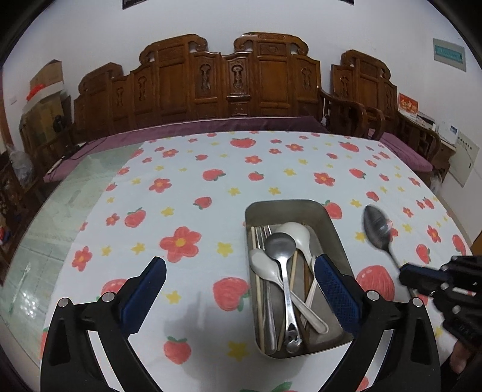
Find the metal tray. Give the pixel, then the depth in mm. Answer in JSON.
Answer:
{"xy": [328, 225], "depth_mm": 242}

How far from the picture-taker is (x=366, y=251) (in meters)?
0.253

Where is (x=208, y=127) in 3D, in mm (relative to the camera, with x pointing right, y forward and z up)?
(-185, 1004, 453)

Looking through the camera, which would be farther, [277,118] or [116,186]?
[277,118]

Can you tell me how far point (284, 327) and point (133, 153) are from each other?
666 millimetres

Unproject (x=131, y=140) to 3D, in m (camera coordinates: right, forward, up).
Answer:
(-0.692, 0.973, 0.407)

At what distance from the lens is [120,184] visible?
16.48 inches

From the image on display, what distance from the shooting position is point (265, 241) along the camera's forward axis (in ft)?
0.833

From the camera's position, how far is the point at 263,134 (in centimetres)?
60.9

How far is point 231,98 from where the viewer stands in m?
1.106

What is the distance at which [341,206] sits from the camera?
335 millimetres

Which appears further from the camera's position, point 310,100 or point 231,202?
point 310,100

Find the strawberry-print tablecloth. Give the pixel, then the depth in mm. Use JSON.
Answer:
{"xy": [180, 187], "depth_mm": 393}

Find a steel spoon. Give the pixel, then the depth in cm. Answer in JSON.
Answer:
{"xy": [283, 265], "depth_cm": 22.1}

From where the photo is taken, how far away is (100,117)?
1087mm

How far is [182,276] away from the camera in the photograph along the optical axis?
0.240 metres

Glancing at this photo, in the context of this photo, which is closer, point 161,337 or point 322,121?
point 161,337

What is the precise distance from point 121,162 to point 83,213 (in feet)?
0.800

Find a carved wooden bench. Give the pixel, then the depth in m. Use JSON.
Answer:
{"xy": [241, 81], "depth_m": 1.052}

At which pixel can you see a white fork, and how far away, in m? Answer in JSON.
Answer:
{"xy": [311, 289], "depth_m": 0.207}

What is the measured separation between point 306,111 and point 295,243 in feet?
3.956

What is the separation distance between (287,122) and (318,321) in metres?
1.105
